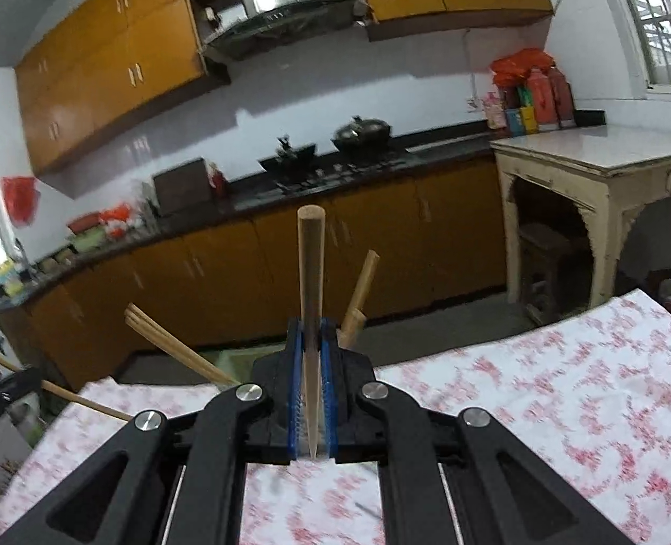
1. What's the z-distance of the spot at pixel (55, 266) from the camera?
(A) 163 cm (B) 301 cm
A
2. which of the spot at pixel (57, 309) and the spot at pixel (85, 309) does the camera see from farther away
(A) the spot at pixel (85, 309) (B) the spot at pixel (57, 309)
A
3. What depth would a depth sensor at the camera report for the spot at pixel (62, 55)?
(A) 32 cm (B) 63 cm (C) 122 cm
C
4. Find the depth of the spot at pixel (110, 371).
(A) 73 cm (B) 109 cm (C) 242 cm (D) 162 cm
D
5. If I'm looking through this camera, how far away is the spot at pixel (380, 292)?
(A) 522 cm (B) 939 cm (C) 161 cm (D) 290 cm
C
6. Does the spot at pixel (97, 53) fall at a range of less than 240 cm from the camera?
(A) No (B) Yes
B
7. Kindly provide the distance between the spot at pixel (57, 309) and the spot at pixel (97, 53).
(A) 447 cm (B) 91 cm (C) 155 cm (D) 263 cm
C
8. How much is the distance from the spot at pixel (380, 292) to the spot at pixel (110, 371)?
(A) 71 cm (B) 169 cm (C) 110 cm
B
